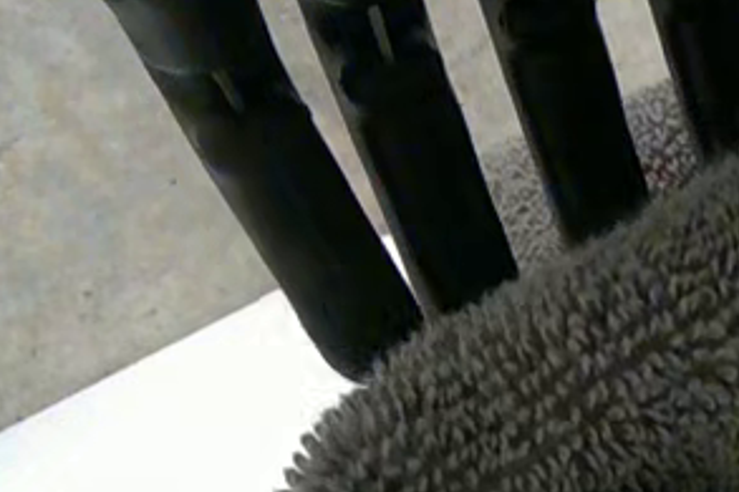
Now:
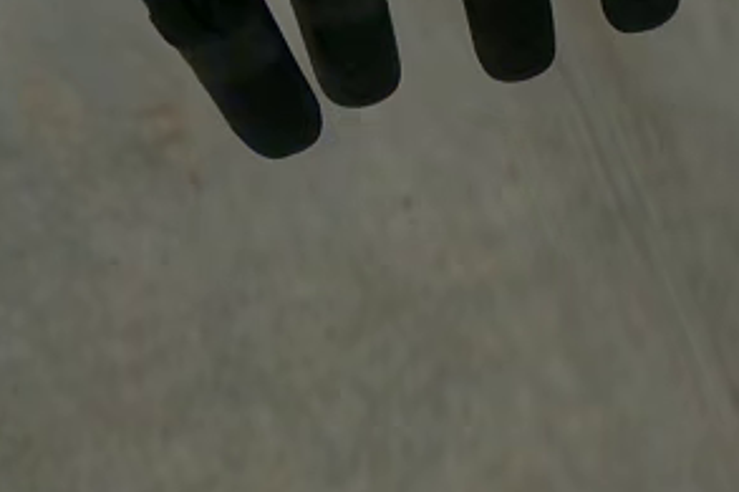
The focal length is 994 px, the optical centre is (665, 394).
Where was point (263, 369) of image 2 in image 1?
out of view
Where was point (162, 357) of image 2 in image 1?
out of view
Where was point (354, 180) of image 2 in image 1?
out of view
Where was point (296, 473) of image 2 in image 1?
out of view
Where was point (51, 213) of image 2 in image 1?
out of view
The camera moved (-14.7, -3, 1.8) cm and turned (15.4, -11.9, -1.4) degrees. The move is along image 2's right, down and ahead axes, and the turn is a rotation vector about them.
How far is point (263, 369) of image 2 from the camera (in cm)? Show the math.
Same point in image 1: out of view, so can't triangulate
Depth by eye ≈ 59.3 cm
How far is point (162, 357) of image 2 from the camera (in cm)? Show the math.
Same point in image 1: out of view, so can't triangulate
Depth by eye ≈ 57.8 cm
